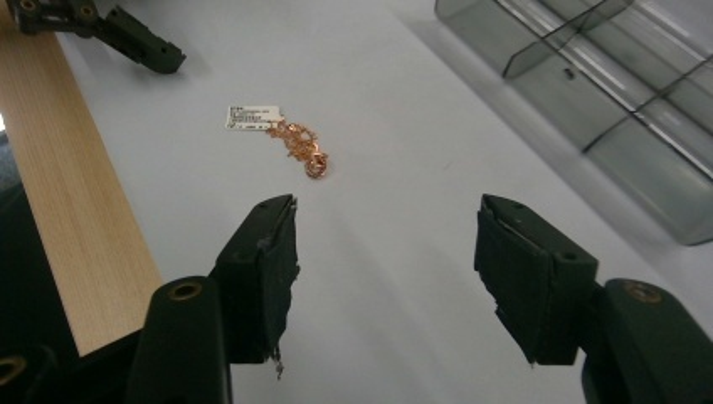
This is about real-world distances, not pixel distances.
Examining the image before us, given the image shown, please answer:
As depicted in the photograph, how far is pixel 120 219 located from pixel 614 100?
0.955ft

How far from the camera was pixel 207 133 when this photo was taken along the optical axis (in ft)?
0.673

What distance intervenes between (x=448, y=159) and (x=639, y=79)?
0.127m

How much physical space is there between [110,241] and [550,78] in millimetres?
270

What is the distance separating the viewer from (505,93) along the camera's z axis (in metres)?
0.212

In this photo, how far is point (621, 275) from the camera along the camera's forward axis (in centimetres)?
17.3

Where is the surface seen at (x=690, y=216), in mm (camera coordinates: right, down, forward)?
(168, 7, 183)

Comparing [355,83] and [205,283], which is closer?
[205,283]

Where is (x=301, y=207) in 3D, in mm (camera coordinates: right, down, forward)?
(-28, 3, 188)

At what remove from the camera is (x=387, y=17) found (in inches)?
9.28

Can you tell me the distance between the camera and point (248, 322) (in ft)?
0.231

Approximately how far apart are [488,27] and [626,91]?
8.9 cm

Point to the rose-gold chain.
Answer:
(298, 142)

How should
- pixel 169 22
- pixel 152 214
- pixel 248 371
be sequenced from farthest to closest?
1. pixel 169 22
2. pixel 152 214
3. pixel 248 371

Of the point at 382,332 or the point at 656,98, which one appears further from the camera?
the point at 656,98

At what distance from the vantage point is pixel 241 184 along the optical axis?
0.634 feet

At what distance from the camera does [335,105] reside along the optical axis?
0.211 meters

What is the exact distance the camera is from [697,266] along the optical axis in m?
0.174
